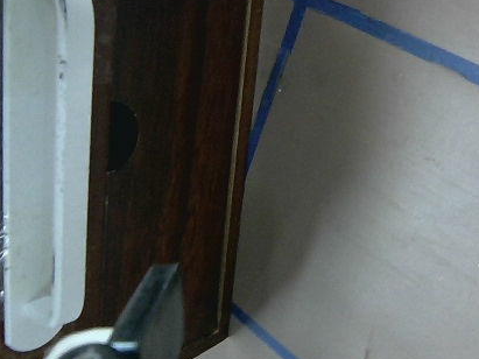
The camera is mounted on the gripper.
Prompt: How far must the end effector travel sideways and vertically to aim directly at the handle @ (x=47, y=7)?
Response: left: 12.1 centimetres and up: 7.8 centimetres

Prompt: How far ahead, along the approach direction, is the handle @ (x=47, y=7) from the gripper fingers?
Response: 8.5 centimetres

